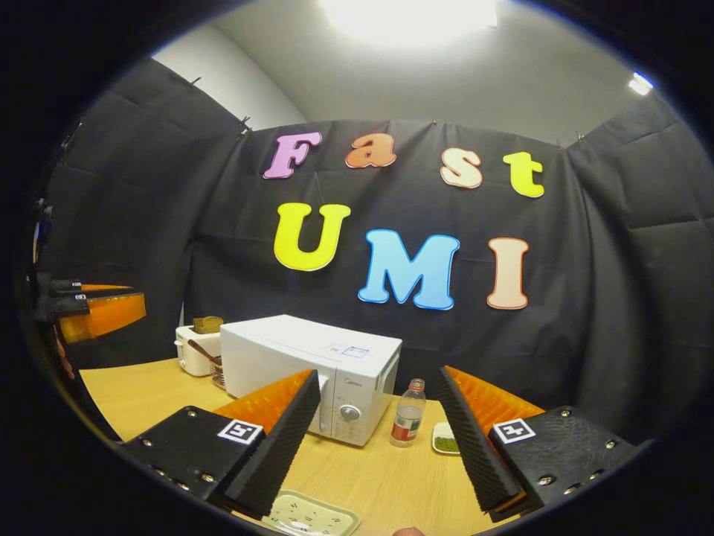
Input: The white microwave oven closer than 200 mm to the lens? Answer yes or no.
Output: No.
Input: I want to know how far point column 370, row 170 is from the plastic bottle near column 409, row 413. Give it in mm. Roughly is fine.
Output: 971 mm.
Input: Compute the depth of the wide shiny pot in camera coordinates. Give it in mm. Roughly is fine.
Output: Not in this picture.
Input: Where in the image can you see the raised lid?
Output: Not in this picture.
